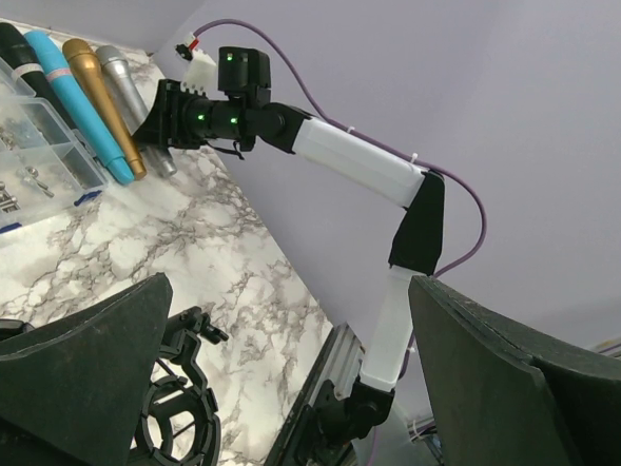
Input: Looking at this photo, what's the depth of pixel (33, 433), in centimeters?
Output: Around 7 cm
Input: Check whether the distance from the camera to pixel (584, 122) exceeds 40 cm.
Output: Yes
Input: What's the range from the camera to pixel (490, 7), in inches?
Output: Around 28 in
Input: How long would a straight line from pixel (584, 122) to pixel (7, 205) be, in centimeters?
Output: Around 86 cm
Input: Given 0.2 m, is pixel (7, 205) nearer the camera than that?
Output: No
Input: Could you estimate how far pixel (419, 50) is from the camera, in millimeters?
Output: Around 767 mm
